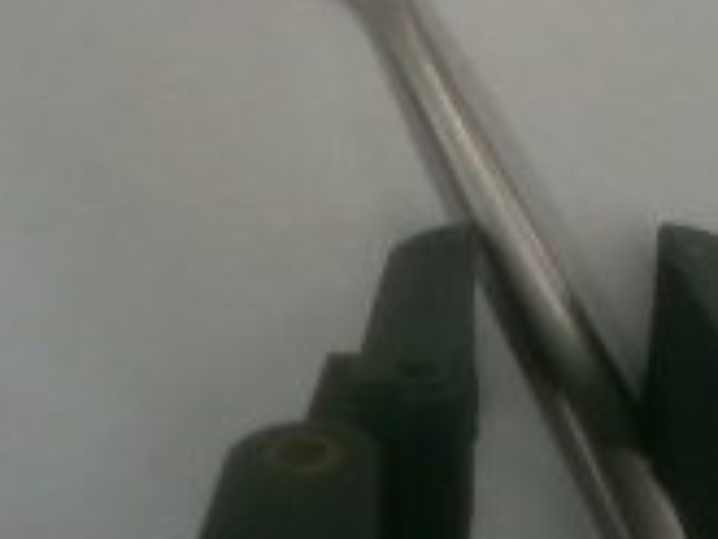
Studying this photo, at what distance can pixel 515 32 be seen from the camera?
11.0cm

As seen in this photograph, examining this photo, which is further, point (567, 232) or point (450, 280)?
point (567, 232)

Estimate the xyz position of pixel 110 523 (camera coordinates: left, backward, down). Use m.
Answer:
(0.029, -0.119, 0.030)

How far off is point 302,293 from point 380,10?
3.5 cm

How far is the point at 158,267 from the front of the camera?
0.384 feet

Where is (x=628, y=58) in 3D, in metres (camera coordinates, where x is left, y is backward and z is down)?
(-0.032, -0.108, -0.025)

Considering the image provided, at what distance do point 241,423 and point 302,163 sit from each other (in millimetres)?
32

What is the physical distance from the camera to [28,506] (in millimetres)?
120

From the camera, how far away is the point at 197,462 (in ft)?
0.384

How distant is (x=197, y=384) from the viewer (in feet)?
0.383

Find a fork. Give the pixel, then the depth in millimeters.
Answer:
(472,189), 110 millimeters

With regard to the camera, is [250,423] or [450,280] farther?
[250,423]

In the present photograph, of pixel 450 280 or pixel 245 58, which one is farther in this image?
pixel 245 58

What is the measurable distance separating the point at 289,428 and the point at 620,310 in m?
0.053

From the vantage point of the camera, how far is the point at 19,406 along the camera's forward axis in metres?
0.120

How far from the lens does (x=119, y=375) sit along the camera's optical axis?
11.8 centimetres

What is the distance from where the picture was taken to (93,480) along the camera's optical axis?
0.119 m
